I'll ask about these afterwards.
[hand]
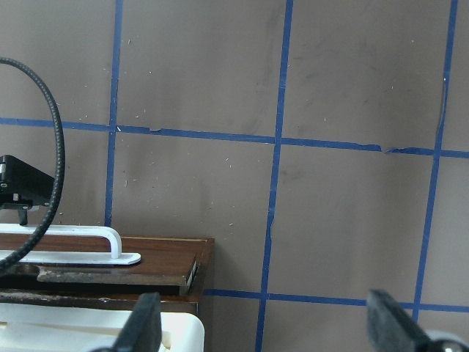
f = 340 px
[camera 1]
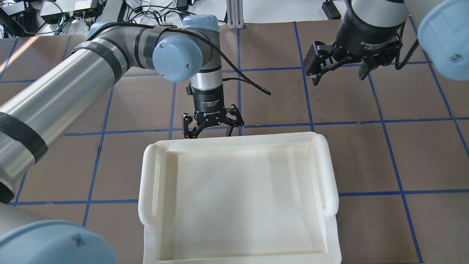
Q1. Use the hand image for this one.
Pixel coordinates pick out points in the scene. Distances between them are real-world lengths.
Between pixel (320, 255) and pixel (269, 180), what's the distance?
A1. About 139 mm.

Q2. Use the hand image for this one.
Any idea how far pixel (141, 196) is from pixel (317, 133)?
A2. It's about 276 mm.

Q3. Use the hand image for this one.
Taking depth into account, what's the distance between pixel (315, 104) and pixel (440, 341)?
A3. That's roughly 423 mm.

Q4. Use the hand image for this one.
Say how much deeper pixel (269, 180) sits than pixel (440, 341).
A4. Looks like 398 mm.

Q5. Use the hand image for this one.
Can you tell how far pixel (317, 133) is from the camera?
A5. It's about 498 mm away.

